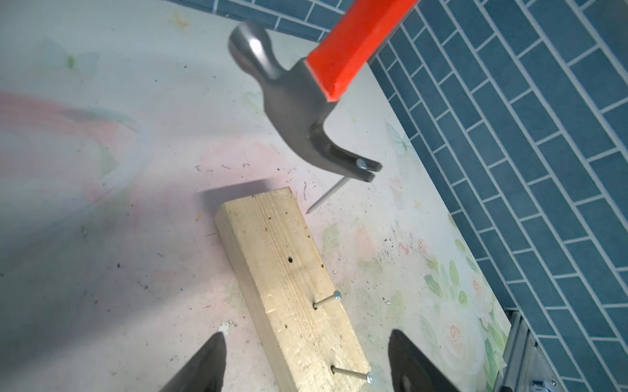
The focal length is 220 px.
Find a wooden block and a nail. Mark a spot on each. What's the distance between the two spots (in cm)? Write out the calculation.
Wooden block: pixel (308, 338), depth ≈ 19.8 cm
Nail: pixel (352, 373), depth ≈ 20.3 cm
Difference in the image plane ≈ 5.2 cm
Depth difference = 20.3 − 19.8 = 0.5 cm
Total distance = √(difference in the image plane² + depth difference²) = √(5.2² + 0.5²) = 5.2 cm
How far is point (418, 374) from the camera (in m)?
0.07
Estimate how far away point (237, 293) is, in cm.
21.7
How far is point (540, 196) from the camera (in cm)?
44.6
